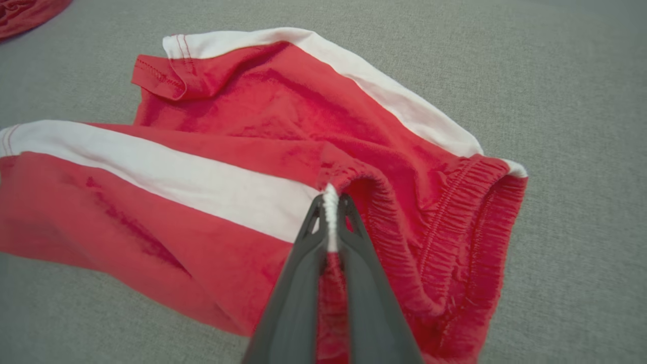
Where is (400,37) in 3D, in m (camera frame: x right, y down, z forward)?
(0.072, -0.134, 0.231)

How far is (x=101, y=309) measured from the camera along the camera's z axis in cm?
16.1

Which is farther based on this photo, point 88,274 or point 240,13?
point 240,13

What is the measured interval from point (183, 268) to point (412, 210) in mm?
129

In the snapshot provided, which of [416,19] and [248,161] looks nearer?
[248,161]

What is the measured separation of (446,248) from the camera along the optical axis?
0.129m

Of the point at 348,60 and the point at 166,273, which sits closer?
the point at 166,273

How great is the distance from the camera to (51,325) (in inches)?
6.48

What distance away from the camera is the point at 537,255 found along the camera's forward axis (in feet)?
0.483

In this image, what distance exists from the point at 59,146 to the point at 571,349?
0.348 meters

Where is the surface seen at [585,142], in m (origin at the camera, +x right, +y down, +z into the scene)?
(0.191, -0.028, 0.175)

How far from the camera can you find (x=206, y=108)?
0.198 metres

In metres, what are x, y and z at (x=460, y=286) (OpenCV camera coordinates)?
(0.074, 0.057, 0.134)

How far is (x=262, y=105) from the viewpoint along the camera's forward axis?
0.194m

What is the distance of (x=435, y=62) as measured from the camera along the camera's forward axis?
21.4 cm

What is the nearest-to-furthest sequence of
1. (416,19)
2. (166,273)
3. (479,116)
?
(166,273) → (479,116) → (416,19)

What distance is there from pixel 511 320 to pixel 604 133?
161mm

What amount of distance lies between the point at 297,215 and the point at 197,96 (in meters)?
0.132

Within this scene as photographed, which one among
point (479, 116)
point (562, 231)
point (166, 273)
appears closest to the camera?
point (166, 273)

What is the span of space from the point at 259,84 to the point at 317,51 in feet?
0.180

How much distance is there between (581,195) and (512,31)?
0.168 metres

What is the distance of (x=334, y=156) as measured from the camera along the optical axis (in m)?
0.131

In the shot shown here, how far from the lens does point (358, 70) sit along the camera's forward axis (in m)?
0.191
